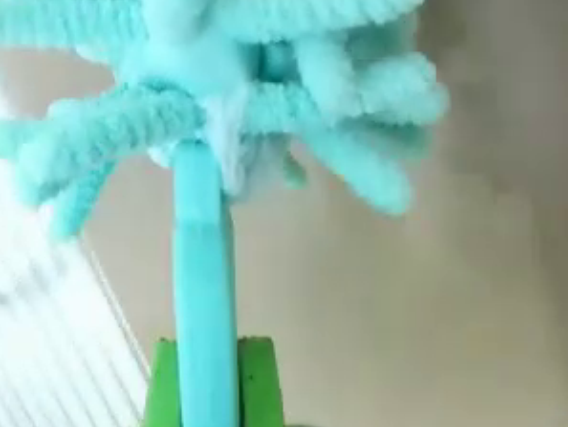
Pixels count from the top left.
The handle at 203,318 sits 11.0 cm from the camera.
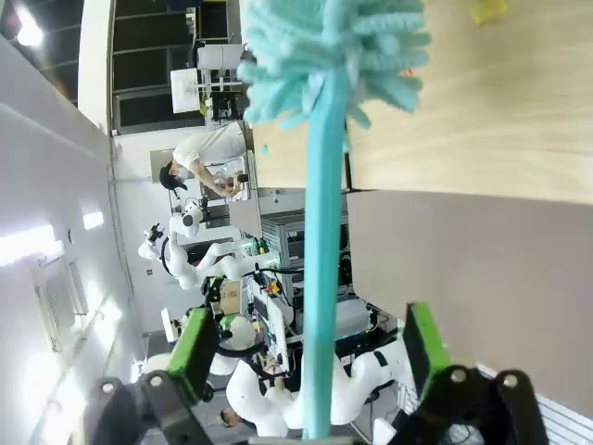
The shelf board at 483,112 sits 18.9 cm from the camera.
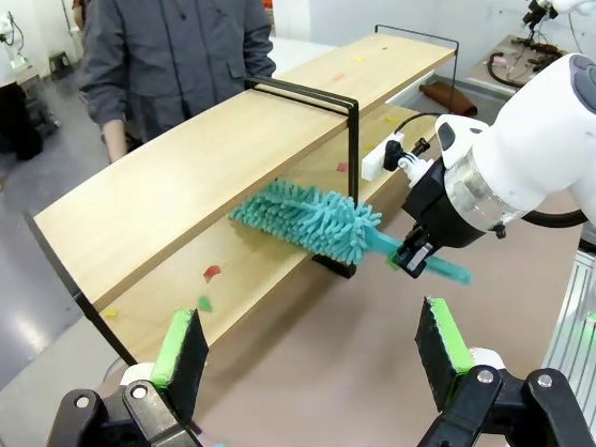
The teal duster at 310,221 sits 53.0 cm from the camera.
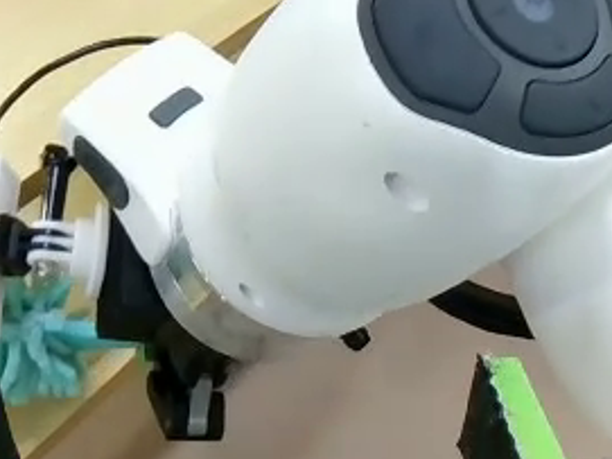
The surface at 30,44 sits 47.4 cm from the camera.
